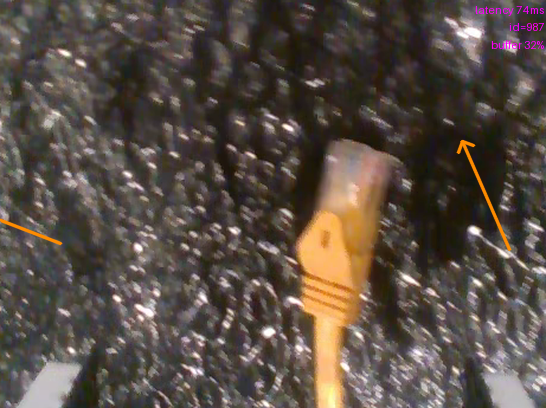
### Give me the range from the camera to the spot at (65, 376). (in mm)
106 mm

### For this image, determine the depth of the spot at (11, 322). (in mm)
166 mm

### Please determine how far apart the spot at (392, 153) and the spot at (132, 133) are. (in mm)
53 mm

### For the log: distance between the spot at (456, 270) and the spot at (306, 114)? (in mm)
48 mm

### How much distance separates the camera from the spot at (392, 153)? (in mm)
146 mm

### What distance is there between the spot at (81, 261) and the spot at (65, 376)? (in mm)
56 mm

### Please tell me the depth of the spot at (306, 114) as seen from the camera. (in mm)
143 mm

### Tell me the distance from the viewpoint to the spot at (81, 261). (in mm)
159 mm

